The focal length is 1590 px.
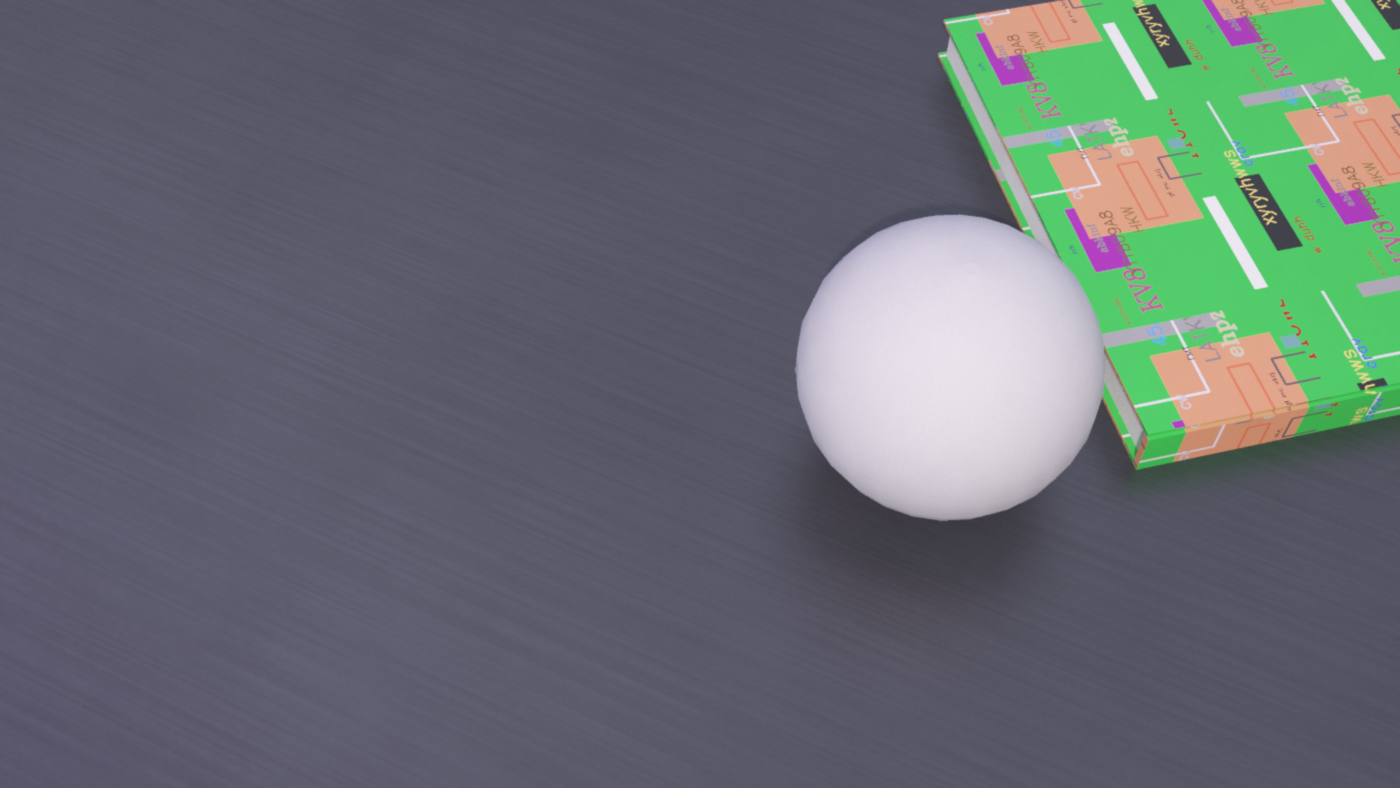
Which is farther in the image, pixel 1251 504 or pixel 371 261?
pixel 371 261

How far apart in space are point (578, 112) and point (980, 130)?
0.111 m

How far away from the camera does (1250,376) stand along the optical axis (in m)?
0.374

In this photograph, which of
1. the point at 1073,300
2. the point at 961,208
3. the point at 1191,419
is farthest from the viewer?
the point at 961,208

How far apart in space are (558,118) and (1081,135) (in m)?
0.141

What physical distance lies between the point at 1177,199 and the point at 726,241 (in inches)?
4.55

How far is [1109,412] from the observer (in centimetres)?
38.3

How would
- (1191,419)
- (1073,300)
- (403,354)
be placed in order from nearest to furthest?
(1073,300) → (1191,419) → (403,354)

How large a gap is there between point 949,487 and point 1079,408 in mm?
31

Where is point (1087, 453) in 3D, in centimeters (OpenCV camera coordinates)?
(9.2, 1.4, 37.7)

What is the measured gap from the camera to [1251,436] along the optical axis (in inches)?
14.75

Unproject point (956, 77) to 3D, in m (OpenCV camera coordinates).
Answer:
(0.072, -0.089, 0.449)

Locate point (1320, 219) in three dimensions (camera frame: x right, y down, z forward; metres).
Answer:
(0.157, -0.044, 0.403)

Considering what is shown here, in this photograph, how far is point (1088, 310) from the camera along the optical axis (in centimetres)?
33.4

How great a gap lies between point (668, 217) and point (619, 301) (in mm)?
31

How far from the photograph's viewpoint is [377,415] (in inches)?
15.01

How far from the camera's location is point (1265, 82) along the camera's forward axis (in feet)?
1.415

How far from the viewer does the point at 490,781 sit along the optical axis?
12.92 inches

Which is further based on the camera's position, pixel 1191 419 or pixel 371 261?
pixel 371 261

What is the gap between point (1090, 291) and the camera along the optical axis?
1.274 feet

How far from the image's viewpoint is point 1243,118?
1.389 feet

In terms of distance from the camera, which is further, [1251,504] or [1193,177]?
[1193,177]
